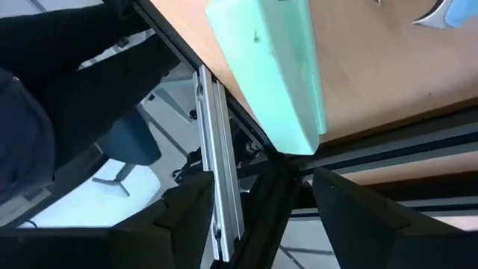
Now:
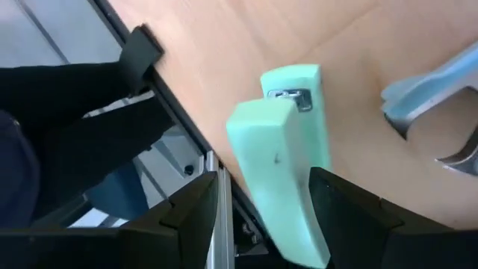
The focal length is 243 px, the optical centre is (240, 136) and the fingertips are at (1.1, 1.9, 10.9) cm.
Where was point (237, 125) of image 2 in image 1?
[215, 7]
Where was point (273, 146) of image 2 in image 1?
[251, 22]
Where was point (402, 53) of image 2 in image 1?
out of view
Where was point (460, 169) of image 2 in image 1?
[431, 23]
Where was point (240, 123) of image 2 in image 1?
[218, 4]
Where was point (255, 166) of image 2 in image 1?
[235, 48]
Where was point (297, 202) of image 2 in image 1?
[280, 84]
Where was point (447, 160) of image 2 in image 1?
[420, 18]
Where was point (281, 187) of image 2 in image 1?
[263, 67]
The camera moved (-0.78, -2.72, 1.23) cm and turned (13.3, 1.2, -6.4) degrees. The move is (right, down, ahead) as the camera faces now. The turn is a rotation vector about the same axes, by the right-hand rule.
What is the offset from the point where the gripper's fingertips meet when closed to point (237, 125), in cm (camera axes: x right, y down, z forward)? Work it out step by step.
Same point in image 1: (215, 7)
Lens distortion: small
Without the rotation = (215, 7) rotated by (-13.3, -1.2, 6.4) degrees = (223, 70)
Disparity in y = 70 - 125 = -55 px
Pixels from centre = 70 - 136 = -66 px
Depth = (focal length * move down - pixels from centre * move ahead) / disparity = (243 * (-2.72) - (-66) * 1.23) / (-55) = (-660.96 - (-81.18)) / (-55) = -579.78 / (-55) = 10.5 cm
Right of the camera = (x - centre x) * depth / focal length = (237 - 240) * 10.5 / 243 = -0.1 cm
Down from the camera = (y - centre y) * depth / focal length = (125 - 136) * 10.5 / 243 = -0.5 cm
From the fingertips = (right, down, depth) - fingertips = (-0.1, -0.5, 10.5) - (1.1, 1.9, 10.9) = (-1.2, -2.4, -0.4) cm
Would the fingertips close on that exact spot? no
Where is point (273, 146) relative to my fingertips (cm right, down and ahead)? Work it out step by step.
Same point in image 1: (251, 22)
Lens distortion: small
Without the rotation = (251, 22) rotated by (-13.3, -1.2, 6.4) degrees = (254, 87)
Disparity in y = 87 - 146 = -59 px
Pixels from centre = 87 - 136 = -49 px
Depth = (focal length * move down - pixels from centre * move ahead) / disparity = (243 * (-2.72) - (-49) * 1.23) / (-59) = (-660.96 - (-60.27)) / (-59) = -600.69 / (-59) = 10.2 cm
Right of the camera = (x - centre x) * depth / focal length = (273 - 240) * 10.2 / 243 = 1.4 cm
Down from the camera = (y - centre y) * depth / focal length = (146 - 136) * 10.2 / 243 = 0.4 cm
From the fingertips = (right, down, depth) - fingertips = (1.4, 0.4, 10.2) - (1.1, 1.9, 10.9) = (0.3, -1.5, -0.7) cm
Would the fingertips close on that exact spot? maybe
